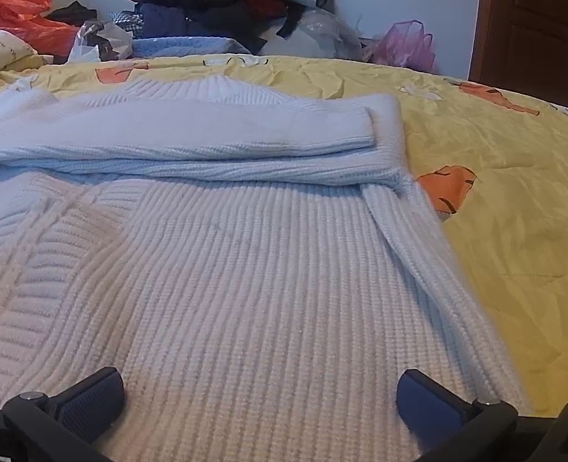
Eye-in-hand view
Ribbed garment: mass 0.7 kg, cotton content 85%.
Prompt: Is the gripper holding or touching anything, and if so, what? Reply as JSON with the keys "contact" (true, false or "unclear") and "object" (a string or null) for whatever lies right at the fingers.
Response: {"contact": "unclear", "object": "white ribbed garment"}

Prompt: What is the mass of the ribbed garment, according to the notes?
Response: 0.7 kg

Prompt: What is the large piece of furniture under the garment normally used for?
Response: It is normally used for sleeping or resting on.

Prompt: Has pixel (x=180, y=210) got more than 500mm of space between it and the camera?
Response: no

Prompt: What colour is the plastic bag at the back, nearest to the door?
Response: The plastic bag nearest to the door is pink.

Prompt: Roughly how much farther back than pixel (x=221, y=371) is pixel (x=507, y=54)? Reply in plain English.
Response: 1752mm.

